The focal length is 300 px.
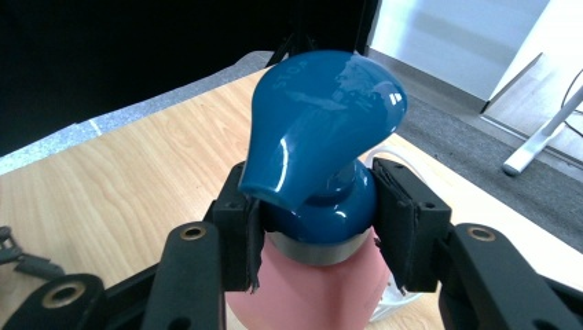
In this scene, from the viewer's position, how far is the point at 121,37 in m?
1.098

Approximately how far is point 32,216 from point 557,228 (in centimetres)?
146.8

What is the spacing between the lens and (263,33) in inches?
60.31

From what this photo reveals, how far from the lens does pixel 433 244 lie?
0.240 feet

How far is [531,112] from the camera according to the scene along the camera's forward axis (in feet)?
4.869

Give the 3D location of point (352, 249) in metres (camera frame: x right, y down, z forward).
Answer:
(0.018, 0.025, 0.086)

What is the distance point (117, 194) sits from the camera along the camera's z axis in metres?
0.380

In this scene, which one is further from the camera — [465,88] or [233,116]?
[465,88]

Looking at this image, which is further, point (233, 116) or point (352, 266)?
point (233, 116)

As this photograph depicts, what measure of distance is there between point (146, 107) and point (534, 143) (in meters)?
1.820

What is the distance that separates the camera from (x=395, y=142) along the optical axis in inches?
18.00

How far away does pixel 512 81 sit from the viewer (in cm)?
161.7

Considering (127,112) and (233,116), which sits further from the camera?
(127,112)

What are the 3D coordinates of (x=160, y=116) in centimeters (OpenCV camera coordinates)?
(-21.3, -7.9, 48.6)

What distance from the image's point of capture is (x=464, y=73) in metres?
1.452

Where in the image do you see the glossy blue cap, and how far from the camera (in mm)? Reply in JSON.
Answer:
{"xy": [323, 131], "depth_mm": 60}

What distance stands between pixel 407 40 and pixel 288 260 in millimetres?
1773

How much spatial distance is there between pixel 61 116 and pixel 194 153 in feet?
3.360
